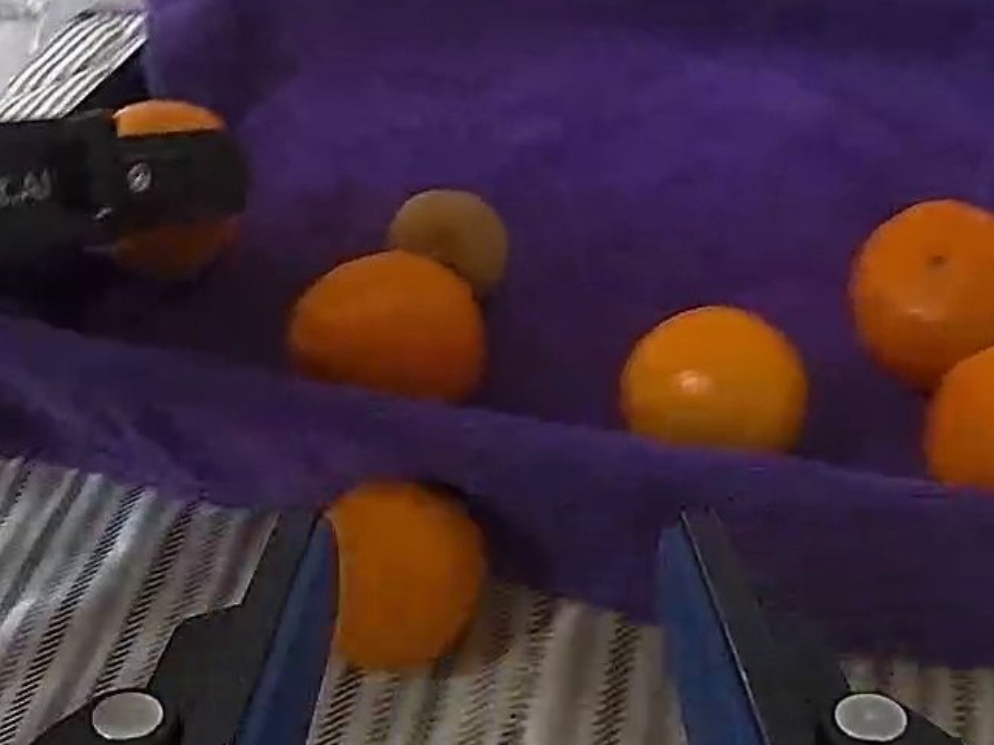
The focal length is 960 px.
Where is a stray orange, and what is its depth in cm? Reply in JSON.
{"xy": [388, 319], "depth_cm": 18.6}
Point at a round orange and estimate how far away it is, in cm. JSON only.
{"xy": [946, 277], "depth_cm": 17.6}
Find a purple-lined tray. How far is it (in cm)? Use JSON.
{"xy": [680, 124], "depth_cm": 27.2}
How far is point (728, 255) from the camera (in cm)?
22.9
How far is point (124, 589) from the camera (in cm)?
17.9
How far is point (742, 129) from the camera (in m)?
0.266
